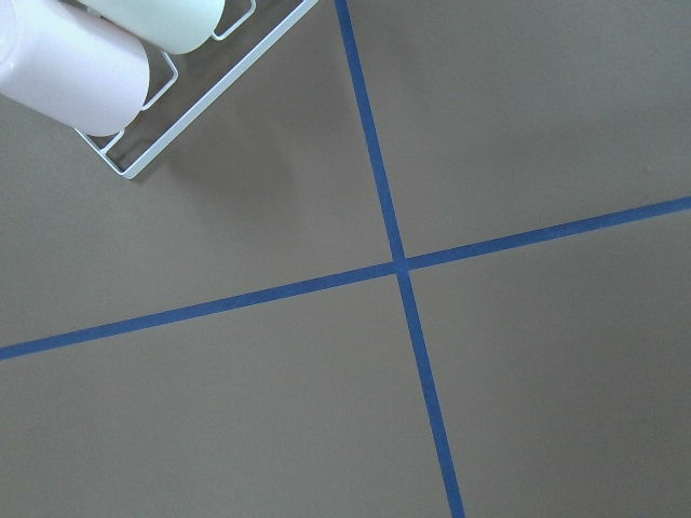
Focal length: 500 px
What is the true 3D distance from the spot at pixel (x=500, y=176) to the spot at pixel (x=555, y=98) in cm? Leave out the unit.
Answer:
7.7
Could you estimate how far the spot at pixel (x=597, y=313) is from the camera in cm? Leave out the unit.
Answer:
38.1
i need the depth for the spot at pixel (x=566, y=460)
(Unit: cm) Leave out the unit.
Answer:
37.1
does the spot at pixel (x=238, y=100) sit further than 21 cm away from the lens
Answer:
yes
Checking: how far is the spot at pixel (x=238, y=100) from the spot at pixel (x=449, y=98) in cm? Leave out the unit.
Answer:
17.3
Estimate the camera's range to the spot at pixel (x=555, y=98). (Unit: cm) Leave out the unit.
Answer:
40.0
